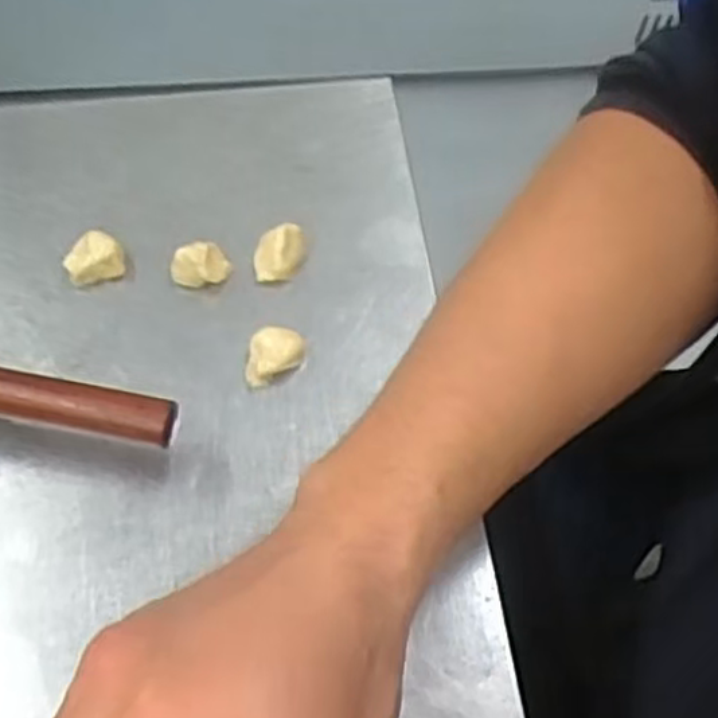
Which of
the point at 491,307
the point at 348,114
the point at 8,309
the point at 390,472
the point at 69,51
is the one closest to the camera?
the point at 390,472

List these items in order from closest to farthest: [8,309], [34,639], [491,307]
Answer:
[491,307] → [34,639] → [8,309]

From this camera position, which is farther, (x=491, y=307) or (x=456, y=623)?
(x=456, y=623)

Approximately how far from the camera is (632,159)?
348 mm

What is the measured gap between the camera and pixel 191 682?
24.0 cm

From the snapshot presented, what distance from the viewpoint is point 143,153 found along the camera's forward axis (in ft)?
1.654

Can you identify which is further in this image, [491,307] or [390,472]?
[491,307]

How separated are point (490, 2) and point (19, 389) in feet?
6.812

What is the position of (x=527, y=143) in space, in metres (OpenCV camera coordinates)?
(0.323, -0.413, 1.838)

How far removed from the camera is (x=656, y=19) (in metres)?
1.927

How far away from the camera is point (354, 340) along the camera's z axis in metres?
0.456

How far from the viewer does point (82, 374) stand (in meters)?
0.445

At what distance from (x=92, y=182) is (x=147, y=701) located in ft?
1.065

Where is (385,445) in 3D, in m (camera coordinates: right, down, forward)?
(0.009, 0.028, 0.309)

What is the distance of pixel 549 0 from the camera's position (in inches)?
88.21

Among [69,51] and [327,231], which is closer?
[327,231]

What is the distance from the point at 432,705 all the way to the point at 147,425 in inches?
6.38

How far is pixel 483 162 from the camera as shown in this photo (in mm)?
1807

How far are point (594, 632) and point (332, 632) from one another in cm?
26.9

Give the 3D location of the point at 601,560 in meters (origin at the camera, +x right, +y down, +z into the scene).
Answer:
(0.131, 0.108, 0.508)

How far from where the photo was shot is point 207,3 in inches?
75.49

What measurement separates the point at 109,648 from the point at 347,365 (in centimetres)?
21.6
